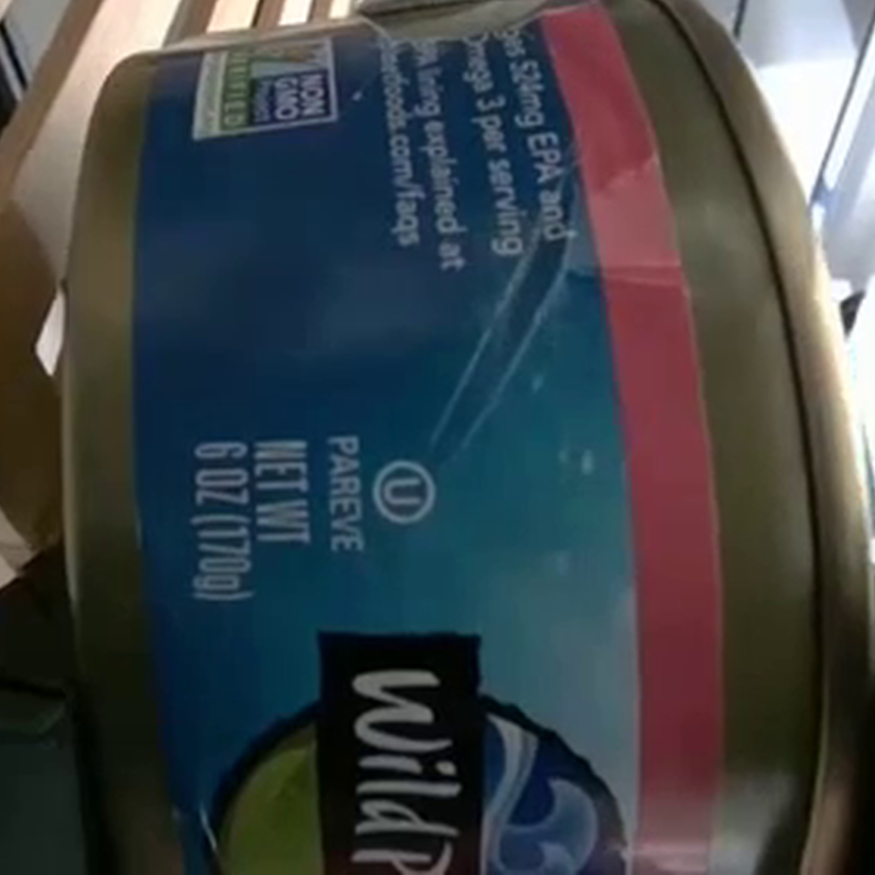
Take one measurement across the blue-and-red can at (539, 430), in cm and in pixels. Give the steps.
True size ≈ 4.9 cm
Endpoints: (65, 441), (849, 423)
Apparent size = √((849 - 65)² + (441 - 423)²) = 784 px
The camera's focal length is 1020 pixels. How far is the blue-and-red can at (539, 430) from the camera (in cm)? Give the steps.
Distance = focal length × true size / apparent size = 1020 × 4.9 / 784 = 6.4 cm
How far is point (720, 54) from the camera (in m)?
0.074
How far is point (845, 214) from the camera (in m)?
2.684
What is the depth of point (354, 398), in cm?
6.3
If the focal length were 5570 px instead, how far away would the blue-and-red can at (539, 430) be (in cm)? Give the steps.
Distance = focal length × true size / apparent size = 5570 × 4.9 / 784 = 34.8 cm
